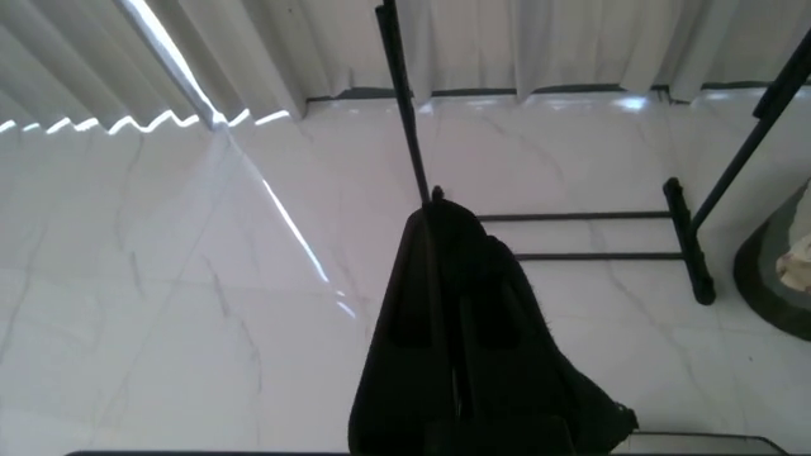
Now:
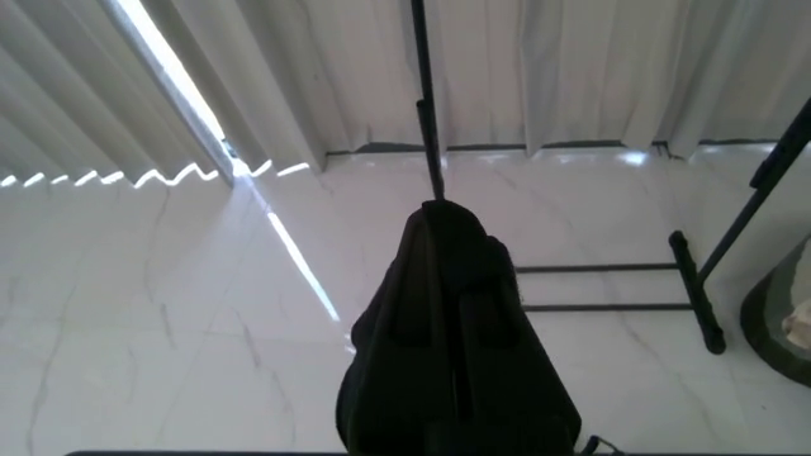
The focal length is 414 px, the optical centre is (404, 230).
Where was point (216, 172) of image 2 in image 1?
[194, 117]
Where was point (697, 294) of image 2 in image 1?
[689, 243]
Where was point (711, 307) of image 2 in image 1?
[703, 256]
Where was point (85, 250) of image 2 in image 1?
[56, 199]
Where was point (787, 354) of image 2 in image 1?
[780, 301]
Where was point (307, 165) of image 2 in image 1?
[286, 112]
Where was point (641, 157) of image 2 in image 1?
[640, 103]
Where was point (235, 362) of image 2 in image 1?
[204, 311]
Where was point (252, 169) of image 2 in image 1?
[229, 118]
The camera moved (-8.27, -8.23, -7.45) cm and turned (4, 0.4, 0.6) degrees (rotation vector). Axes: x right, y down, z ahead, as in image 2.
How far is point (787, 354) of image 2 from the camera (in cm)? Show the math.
In image 1: (780, 301)
Lens distortion: small
Without the rotation = (780, 301) rotated by (-4, -0.4, -0.6) degrees = (781, 327)
Shift in y = 327 − 354 = -27 px
Pixels from centre = 327 − 230 = 97 px
Depth = (focal length × move down − pixels from centre × move ahead) / shift = (414 × (-8.23) − 97 × (-7.45)) / (-27) = (-3407.22 − (-722.65)) / (-27) = -2684.57 / (-27) = 99.4 cm
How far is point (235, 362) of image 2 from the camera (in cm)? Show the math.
In image 1: (204, 311)
Lens distortion: small
Without the rotation = (204, 311) rotated by (-4, -0.4, -0.6) degrees = (198, 344)
Shift in x = 198 − 235 = -37 px
Pixels from centre = 198 − 404 = -206 px
Depth = (focal length × move right − pixels from centre × move ahead) / shift = (414 × (-8.27) − (-206) × (-7.45)) / (-37) = (-3423.78 − 1534.7) / (-37) = -4958.48 / (-37) = 134.0 cm
